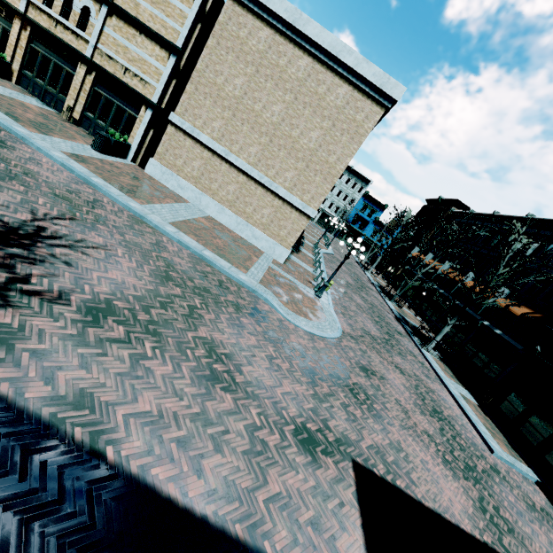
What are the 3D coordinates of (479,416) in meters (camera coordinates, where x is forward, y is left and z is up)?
(13.81, -9.91, -6.82)

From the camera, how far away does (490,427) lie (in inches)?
527

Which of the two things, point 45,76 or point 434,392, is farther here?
point 45,76

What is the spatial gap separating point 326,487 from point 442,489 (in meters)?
4.21

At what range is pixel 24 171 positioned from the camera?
8.53 m

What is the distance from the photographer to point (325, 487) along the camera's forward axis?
5233 millimetres

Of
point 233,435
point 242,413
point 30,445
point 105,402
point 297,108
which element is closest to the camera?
point 30,445

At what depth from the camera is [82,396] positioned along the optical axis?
412 cm

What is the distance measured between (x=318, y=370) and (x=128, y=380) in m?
5.59

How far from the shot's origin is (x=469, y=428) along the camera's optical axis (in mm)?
12015

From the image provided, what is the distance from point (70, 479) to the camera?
3289 millimetres

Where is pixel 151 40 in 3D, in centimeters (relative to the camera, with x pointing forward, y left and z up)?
(1420, 624, 1187)

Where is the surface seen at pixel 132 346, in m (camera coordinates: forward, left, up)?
(5.38, 2.72, -1.32)

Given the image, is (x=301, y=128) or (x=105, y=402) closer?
(x=105, y=402)

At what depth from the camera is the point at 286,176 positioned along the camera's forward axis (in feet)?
49.9

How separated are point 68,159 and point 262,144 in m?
8.67

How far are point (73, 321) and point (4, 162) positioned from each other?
22.2 feet

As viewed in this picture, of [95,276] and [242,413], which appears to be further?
[95,276]

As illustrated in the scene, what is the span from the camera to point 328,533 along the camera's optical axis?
178 inches

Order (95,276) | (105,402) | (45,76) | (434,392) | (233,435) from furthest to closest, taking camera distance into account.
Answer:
(45,76), (434,392), (95,276), (233,435), (105,402)

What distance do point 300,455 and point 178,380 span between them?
109 inches

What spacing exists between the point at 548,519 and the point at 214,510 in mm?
12029

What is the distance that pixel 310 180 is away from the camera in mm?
15119
